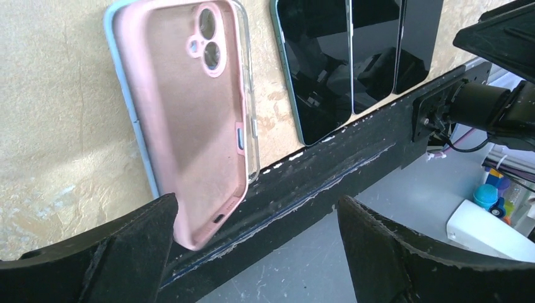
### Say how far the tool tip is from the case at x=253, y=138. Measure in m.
0.103 m

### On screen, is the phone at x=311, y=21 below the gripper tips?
no

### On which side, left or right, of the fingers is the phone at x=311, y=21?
right

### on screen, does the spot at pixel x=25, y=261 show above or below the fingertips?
below

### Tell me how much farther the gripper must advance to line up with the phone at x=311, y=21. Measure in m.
0.143 m

